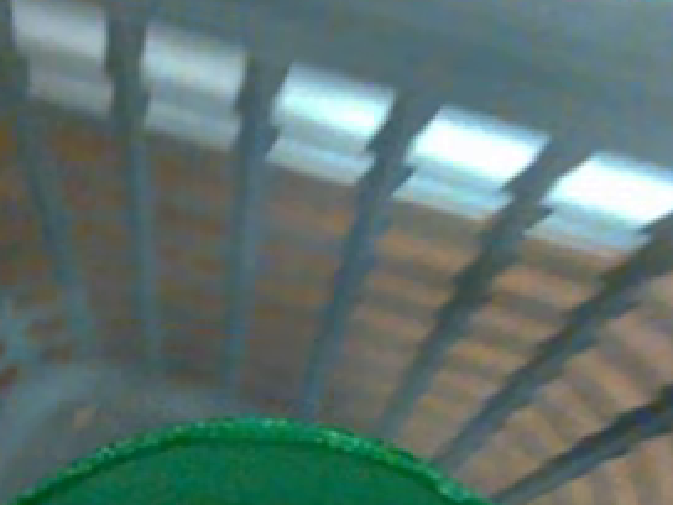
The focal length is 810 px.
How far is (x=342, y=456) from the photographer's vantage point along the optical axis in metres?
0.074

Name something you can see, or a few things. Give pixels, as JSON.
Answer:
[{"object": "dark mesh basket", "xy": [280, 167]}]

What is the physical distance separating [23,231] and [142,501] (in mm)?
222

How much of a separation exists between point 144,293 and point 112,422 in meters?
0.088

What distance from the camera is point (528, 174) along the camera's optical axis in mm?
188

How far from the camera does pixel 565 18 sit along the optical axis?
16.1 cm

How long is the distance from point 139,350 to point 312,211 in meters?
0.151

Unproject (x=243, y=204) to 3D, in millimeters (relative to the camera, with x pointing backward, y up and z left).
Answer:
(-230, 14, 27)

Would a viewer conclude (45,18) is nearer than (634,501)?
Yes

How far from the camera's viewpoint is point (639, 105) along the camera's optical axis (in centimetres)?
16.7

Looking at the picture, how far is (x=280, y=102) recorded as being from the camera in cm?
19.2

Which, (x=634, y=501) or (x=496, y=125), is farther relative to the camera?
(x=634, y=501)

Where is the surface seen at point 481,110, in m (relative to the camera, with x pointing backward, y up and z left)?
(-0.177, 0.030, -0.030)

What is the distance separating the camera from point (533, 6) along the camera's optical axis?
162 mm

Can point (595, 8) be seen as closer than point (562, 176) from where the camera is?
Yes

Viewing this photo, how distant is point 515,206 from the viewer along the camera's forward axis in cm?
19.9

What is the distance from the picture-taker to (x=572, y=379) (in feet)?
0.810
